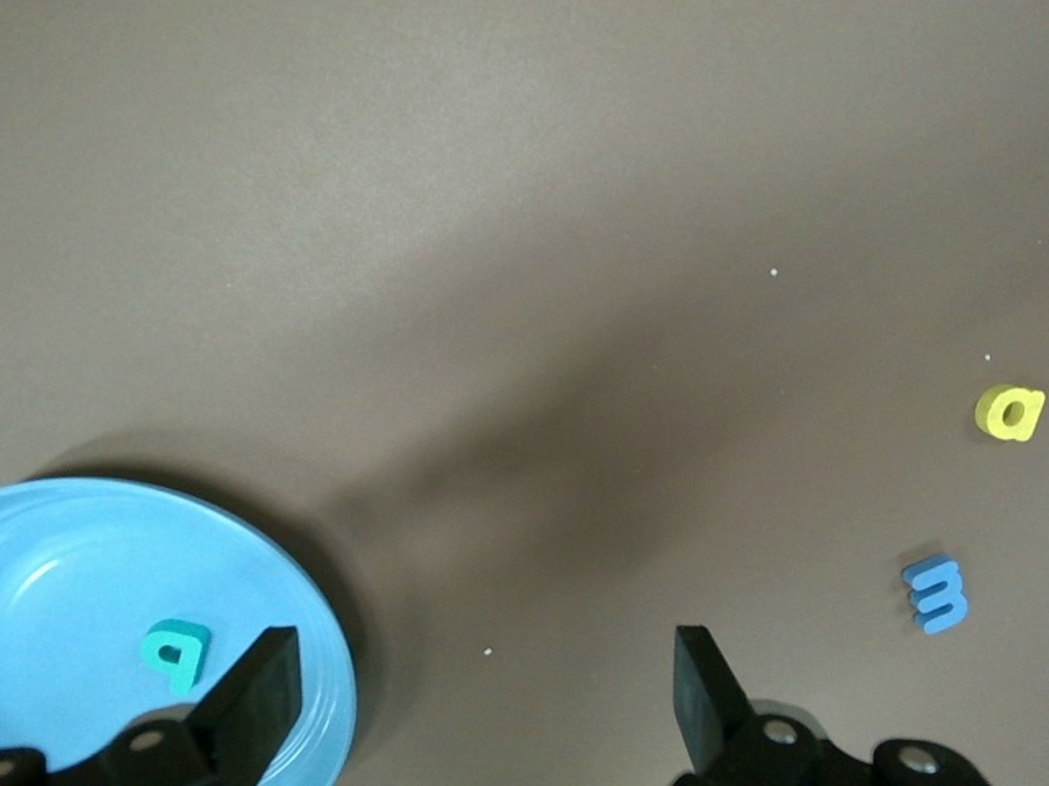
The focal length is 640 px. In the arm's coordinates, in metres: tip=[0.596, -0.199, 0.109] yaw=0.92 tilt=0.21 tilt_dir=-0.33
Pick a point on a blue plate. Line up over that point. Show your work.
Blue plate: at (104, 557)
Where the gripper would land: (486, 468)
Gap right in the picture ≈ -0.163 m
Gap up in the picture ≈ -0.030 m
Picture right, in the arm's axes = (cos(yaw), sin(yaw)) = (cos(0.92), sin(0.92)) = (0.606, 0.796)
Picture up, in the arm's axes = (-sin(yaw), cos(yaw)) = (-0.796, 0.606)
Move = gap right · picture right + gap up · picture up = -0.163 · (0.606, 0.796) + (-0.030) · (-0.796, 0.606) = (-0.075, -0.148) m
New position = tip + move = (0.596, -0.199) + (-0.075, -0.148) = (0.521, -0.347) m
Length of the move = √((-0.075)² + (-0.148)²) = 0.166 m
Lined up before moving (within 0.02 m)? 0.166 ≥ 0.02, so no
